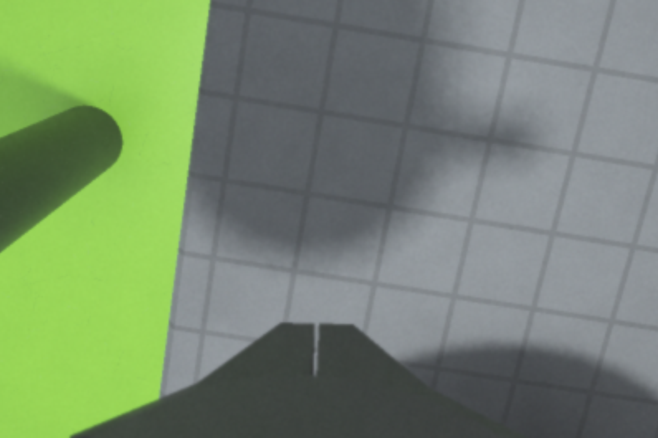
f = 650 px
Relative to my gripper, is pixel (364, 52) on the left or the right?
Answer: right
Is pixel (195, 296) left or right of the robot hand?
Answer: left
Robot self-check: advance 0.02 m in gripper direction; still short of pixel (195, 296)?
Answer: yes
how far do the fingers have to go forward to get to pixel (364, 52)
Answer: ~0.046 m
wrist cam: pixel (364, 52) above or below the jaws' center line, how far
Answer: up by 0.053 m
